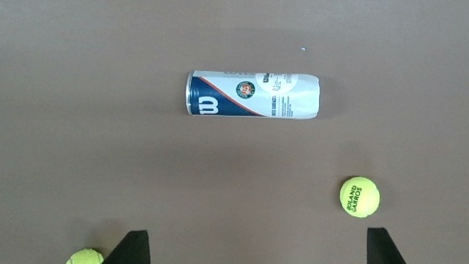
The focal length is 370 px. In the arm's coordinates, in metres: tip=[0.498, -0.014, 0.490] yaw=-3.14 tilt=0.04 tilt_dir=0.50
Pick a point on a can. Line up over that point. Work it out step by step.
Can: at (273, 95)
Where the gripper would land: (283, 102)
Offset right in the image ~ -0.015 m
Offset up in the image ~ 0.012 m
Image right, in the arm's axes = (cos(yaw), sin(yaw)) = (cos(-3.14), sin(-3.14)) = (-1.000, -0.002)
Image up, in the arm's axes = (-sin(yaw), cos(yaw)) = (0.002, -1.000)
Move = offset right * image right + offset up * image up = -0.015 * (-1.000, -0.002) + 0.012 * (0.002, -1.000) = (0.015, -0.012) m
Goal = tip + move = (0.498, -0.014) + (0.015, -0.012) = (0.513, -0.026) m
Length of the move = sqrt(0.015**2 + (-0.012)**2) = 0.019 m
Lined up before moving (within 0.02 m)? 0.019 < 0.02, so yes
